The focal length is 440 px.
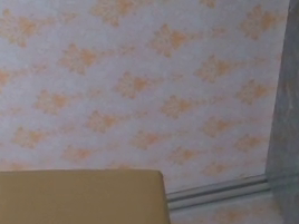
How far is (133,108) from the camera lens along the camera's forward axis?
0.696 metres

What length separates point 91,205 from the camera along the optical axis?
92mm

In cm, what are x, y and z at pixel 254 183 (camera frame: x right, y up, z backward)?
(21.9, -14.9, -91.0)

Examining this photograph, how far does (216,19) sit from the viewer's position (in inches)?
22.98

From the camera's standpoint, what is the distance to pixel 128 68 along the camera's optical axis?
0.627m

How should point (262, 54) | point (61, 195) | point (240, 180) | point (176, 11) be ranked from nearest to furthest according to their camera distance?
point (61, 195), point (176, 11), point (262, 54), point (240, 180)

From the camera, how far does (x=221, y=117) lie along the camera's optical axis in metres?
0.747

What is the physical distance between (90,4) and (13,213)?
47.3cm

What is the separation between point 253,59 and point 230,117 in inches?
5.23

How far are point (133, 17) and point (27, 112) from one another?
0.227m

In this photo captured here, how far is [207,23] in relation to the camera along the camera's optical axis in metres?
0.588

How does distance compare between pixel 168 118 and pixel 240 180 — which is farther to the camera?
pixel 240 180

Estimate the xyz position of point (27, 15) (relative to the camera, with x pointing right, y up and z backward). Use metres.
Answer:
(-0.149, 0.118, -0.533)

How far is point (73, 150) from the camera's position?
0.753 metres

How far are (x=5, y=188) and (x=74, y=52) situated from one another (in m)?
0.508

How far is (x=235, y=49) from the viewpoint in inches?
24.77

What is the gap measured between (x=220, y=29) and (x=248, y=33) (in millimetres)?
42

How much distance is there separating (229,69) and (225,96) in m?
0.059

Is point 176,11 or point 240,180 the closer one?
point 176,11

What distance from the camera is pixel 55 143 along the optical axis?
729 millimetres

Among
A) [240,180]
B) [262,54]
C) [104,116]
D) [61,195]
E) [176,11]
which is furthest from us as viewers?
[240,180]

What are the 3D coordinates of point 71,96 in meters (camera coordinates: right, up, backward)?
(-0.118, 0.023, -0.651)
